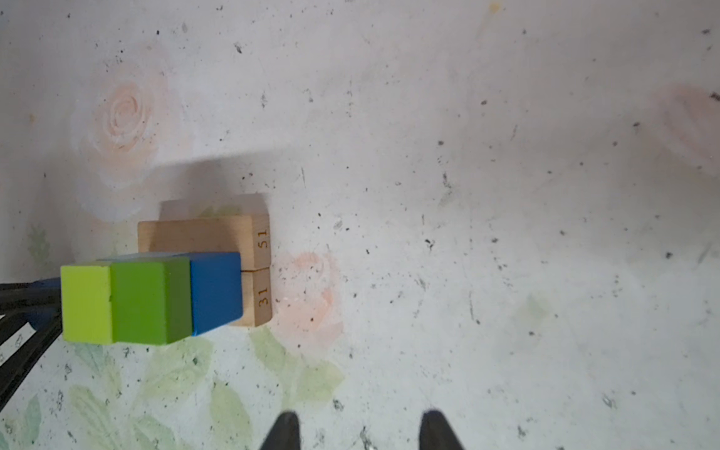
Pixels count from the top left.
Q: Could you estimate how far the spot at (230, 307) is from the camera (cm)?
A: 19.6 cm
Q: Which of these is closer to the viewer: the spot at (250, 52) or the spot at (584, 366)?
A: the spot at (584, 366)
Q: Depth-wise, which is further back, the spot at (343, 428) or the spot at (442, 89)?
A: the spot at (343, 428)
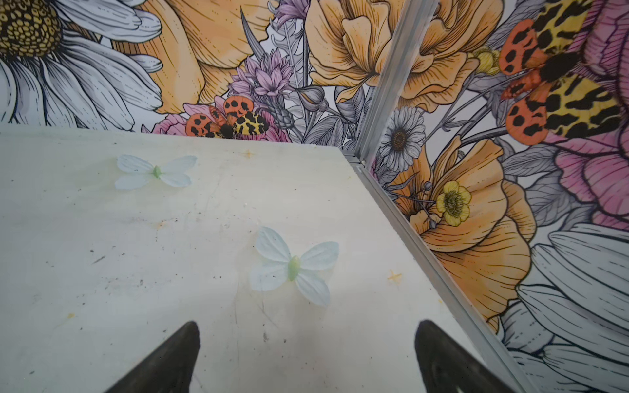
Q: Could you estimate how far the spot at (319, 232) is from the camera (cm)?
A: 29.6 cm
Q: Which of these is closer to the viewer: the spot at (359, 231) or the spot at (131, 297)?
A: the spot at (131, 297)
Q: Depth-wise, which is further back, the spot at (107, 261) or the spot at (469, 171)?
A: the spot at (469, 171)
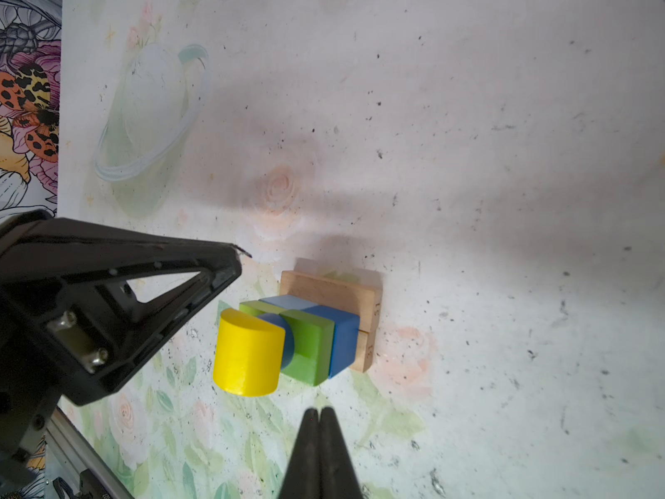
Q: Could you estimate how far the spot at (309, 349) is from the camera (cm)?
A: 14.1 cm
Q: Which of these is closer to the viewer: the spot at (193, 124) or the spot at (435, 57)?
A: the spot at (435, 57)
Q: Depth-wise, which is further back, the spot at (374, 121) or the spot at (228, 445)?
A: the spot at (228, 445)
